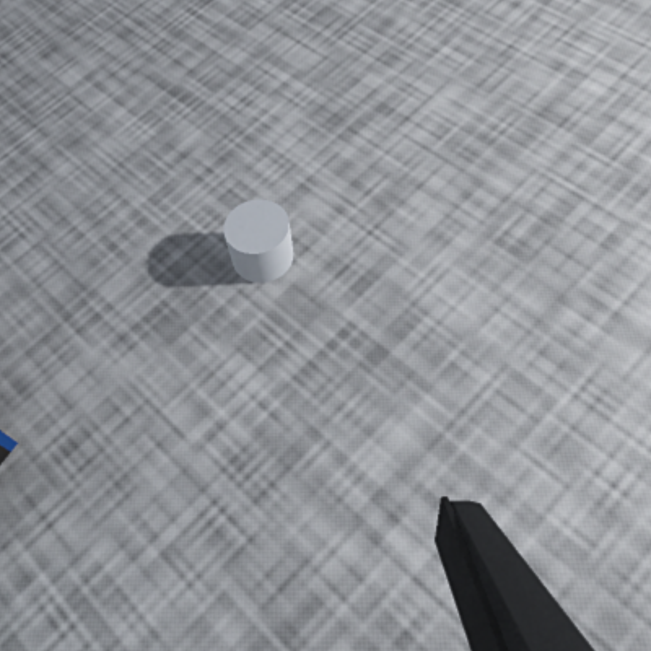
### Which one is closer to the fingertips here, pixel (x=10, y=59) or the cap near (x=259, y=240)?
The nearer one: the cap near (x=259, y=240).

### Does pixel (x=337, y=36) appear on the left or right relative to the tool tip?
My answer: right.

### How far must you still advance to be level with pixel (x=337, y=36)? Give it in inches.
12.7 inches.

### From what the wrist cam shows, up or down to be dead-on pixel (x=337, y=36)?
Go up to aim at pixel (x=337, y=36).

